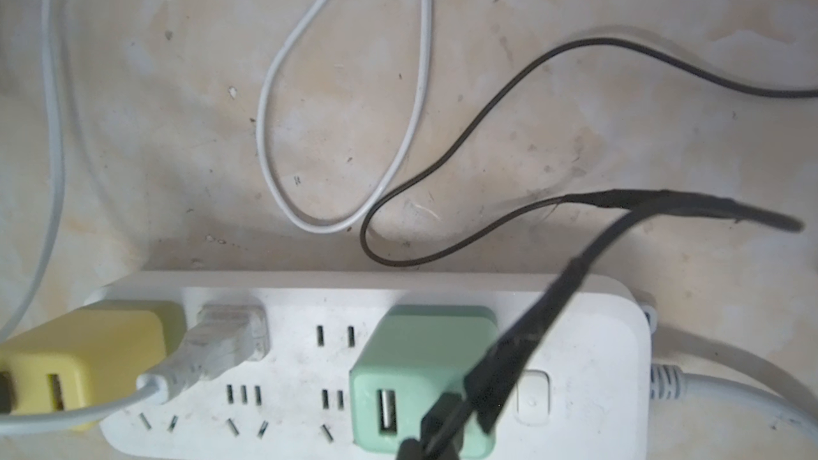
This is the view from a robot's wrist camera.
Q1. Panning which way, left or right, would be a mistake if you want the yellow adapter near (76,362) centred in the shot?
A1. right

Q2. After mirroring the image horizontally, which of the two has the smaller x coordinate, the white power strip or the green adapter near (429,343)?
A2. the green adapter

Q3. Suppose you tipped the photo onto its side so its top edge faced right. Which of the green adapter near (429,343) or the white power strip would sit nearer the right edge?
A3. the green adapter

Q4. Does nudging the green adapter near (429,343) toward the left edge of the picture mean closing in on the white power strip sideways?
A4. yes

